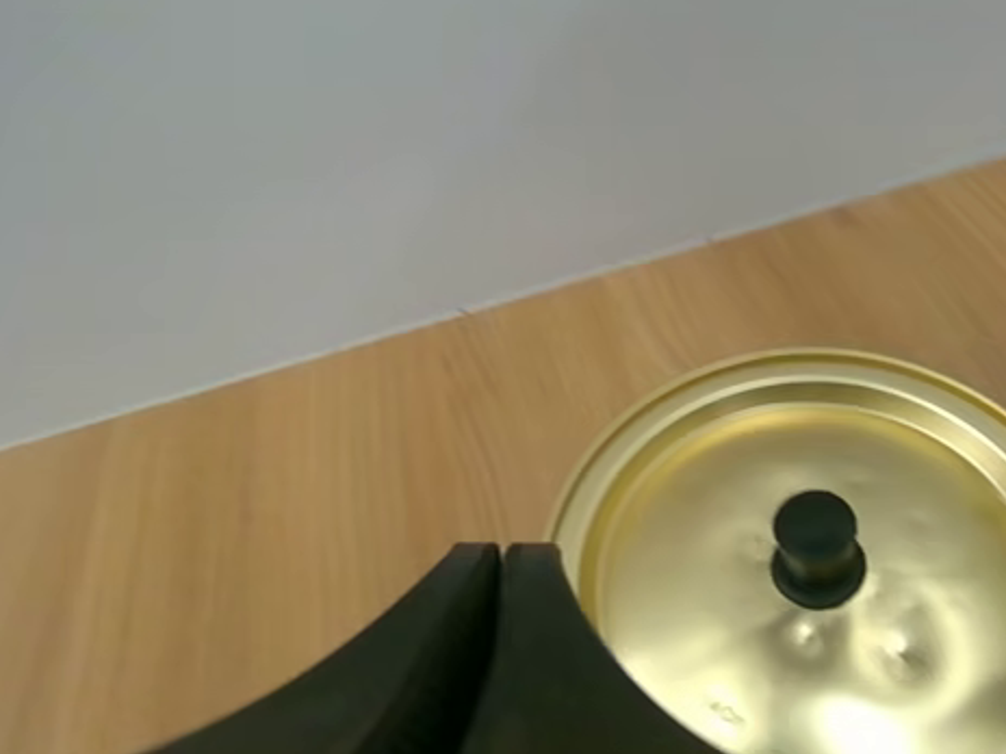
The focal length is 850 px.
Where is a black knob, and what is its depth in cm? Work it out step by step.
Position in the image: (820, 562)
Edges: (818, 492), (818, 607)
Size in the image = 607 - 492 = 115 px
Actual size ~ 3.4 cm
Distance from the camera = focal length * actual size / size in the image = 850 * 3.4 / 115 = 25.1 cm
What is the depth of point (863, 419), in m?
0.295
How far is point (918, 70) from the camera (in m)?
0.412
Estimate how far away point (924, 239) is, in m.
0.436
